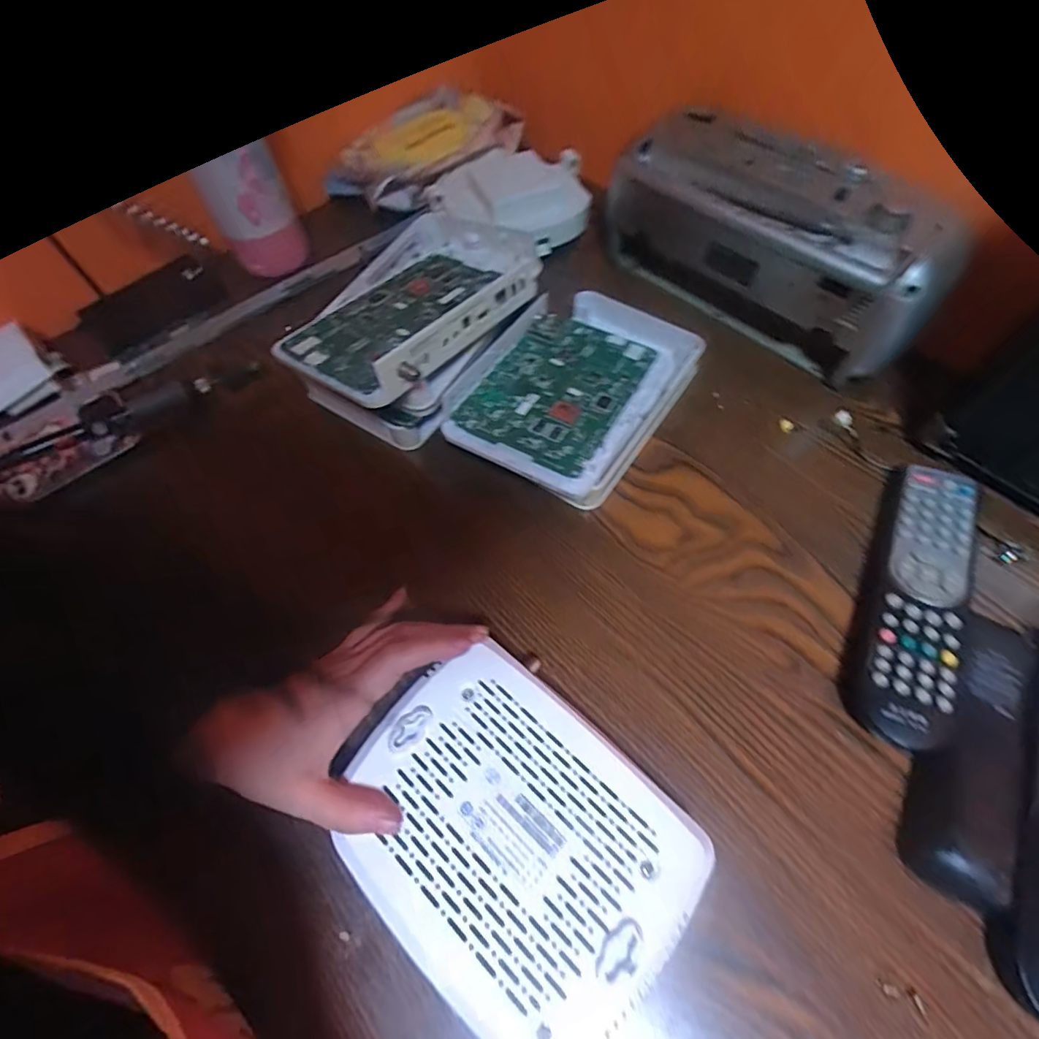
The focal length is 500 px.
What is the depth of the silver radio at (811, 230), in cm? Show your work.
Opposite edges: (630, 143), (928, 319)
True size across the view ≈ 26.2 cm
Size in pixels = √((928 − 630)² + (319 − 143)²) = 346 px
Depth = focal length × true size / size in pixels = 500 × 26.2 / 346 = 37.9 cm
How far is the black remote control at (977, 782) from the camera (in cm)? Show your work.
Opposite edges: (983, 616), (949, 898)
True size across the view ≈ 15.6 cm
Size in pixels = √((983 − 949)² + (898 − 616)²) = 284 px
Depth = focal length × true size / size in pixels = 500 × 15.6 / 284 = 27.5 cm
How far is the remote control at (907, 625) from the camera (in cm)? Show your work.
Opposite edges: (935, 467), (889, 744)
True size across the view ≈ 17.3 cm
Size in pixels = √((935 − 889)² + (744 − 467)²) = 281 px
Depth = focal length × true size / size in pixels = 500 × 17.3 / 281 = 30.8 cm
